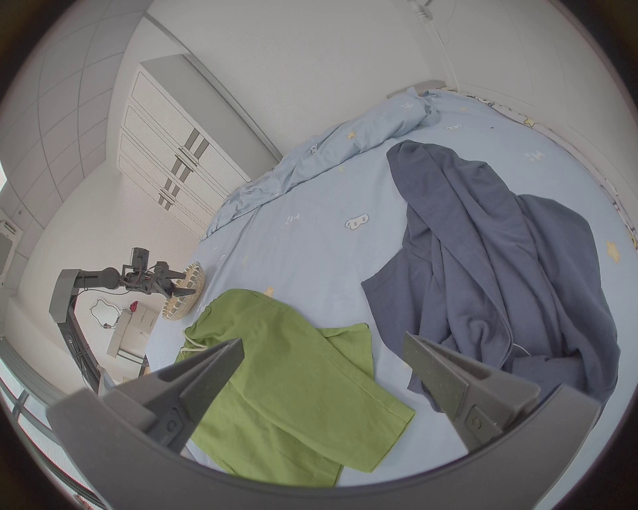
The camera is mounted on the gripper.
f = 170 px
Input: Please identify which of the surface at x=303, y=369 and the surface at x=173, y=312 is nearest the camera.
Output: The surface at x=303, y=369
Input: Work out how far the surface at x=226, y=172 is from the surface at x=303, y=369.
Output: 159.2 centimeters
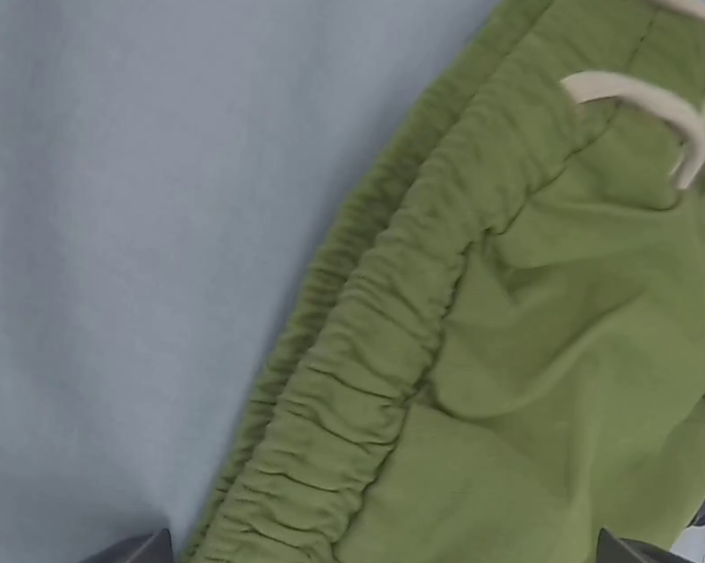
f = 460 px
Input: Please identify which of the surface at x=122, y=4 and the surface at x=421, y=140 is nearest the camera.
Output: The surface at x=122, y=4
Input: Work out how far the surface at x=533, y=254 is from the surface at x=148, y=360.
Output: 9.4 centimeters
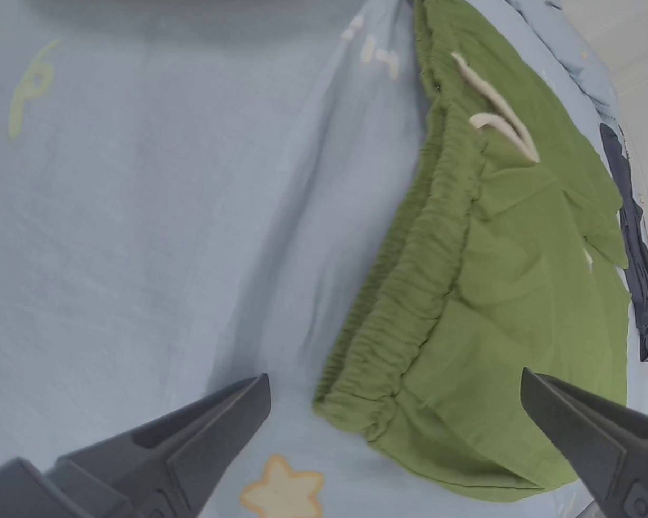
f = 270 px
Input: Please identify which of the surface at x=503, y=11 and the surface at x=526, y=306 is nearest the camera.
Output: The surface at x=526, y=306
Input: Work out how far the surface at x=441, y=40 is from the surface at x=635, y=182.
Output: 109.8 centimeters
